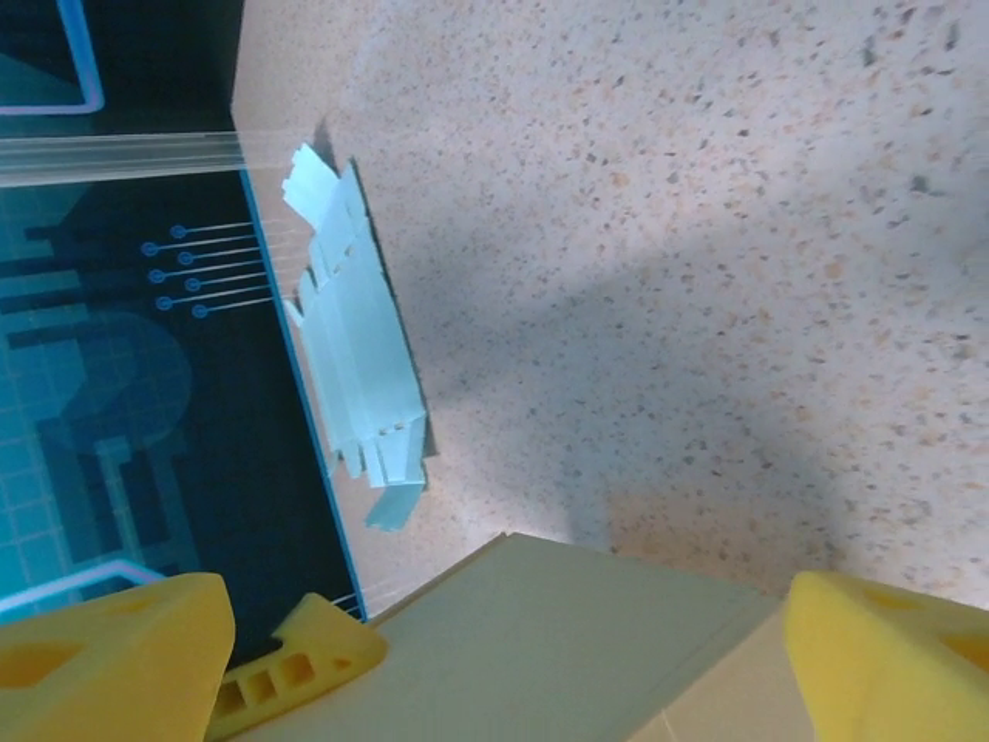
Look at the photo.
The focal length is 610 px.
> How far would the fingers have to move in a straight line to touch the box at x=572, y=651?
8.8 cm
